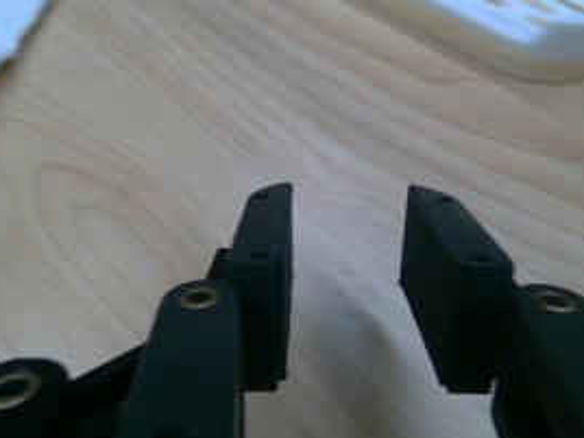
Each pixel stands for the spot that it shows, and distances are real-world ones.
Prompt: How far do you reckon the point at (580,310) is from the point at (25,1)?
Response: Straight line: 0.221 metres.

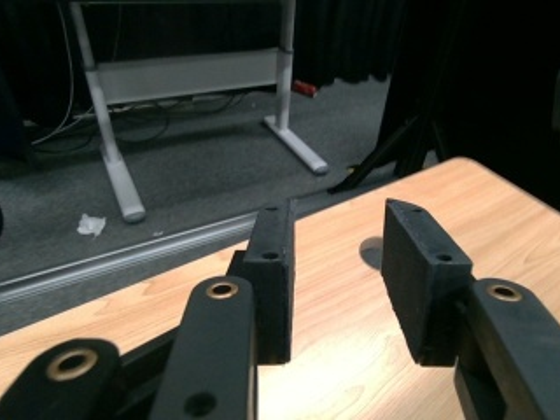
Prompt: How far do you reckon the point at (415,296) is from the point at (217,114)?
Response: Straight line: 1.946 metres.

